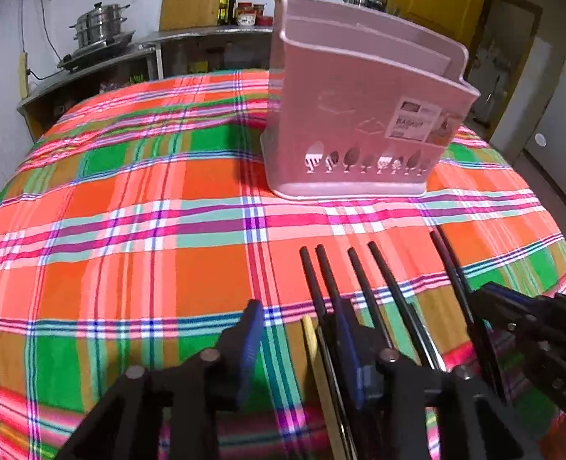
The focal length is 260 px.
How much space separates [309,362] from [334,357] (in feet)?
0.042

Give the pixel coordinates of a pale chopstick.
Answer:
(311, 340)

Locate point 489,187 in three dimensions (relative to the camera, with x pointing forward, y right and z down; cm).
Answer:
(23.3, 25.0, -5.6)

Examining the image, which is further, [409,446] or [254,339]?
[254,339]

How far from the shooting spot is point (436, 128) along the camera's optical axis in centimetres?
15.1

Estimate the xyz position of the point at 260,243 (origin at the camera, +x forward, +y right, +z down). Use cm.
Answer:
(15.6, -1.4, 0.8)

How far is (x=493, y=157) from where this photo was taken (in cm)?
28.5

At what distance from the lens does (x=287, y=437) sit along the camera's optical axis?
0.293ft

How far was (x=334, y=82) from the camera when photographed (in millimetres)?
121

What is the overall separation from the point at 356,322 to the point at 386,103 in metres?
0.126

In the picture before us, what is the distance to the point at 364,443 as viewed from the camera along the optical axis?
0.266 ft

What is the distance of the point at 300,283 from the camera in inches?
5.58

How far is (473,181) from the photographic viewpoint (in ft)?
0.767

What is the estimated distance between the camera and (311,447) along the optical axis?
0.282ft

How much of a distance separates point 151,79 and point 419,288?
3.910 ft

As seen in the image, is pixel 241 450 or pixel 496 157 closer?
pixel 241 450

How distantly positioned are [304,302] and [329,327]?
0.064 ft

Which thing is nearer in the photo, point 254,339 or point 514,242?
point 254,339
